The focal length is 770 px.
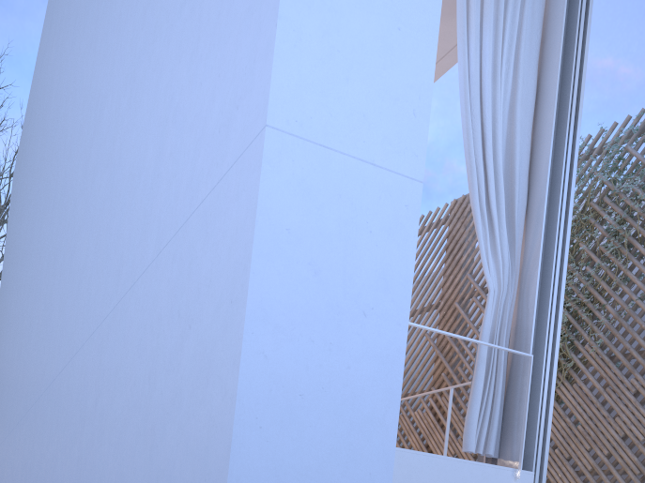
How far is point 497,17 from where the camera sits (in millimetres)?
3934

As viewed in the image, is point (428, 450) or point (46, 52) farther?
point (428, 450)

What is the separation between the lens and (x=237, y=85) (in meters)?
1.02

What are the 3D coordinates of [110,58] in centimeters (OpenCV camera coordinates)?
(-53, -42, 224)

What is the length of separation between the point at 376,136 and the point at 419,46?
124 mm

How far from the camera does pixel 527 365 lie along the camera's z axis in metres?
3.38

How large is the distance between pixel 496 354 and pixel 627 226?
8.82 feet

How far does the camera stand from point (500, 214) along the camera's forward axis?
365 centimetres

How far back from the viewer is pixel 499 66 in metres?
3.84

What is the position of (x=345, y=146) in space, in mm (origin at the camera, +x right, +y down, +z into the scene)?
(25, -93, 918)

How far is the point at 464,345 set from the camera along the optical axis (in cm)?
654

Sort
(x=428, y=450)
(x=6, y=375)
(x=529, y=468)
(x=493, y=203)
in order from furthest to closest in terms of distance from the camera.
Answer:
(x=428, y=450) > (x=6, y=375) > (x=493, y=203) > (x=529, y=468)

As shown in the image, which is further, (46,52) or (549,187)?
(46,52)

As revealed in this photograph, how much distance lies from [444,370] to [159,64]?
18.3 ft

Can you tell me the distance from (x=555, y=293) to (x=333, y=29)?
2.81 meters

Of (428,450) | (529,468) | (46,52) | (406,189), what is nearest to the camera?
(406,189)

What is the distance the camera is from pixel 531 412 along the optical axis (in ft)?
11.1

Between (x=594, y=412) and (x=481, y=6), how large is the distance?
2.64 m

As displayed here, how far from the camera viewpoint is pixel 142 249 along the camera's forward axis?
1389mm

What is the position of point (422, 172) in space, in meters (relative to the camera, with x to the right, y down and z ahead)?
(0.11, -0.07, 0.96)

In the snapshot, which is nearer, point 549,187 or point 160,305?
point 160,305

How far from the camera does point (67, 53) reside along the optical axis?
3.69 metres

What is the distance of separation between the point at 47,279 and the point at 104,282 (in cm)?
145
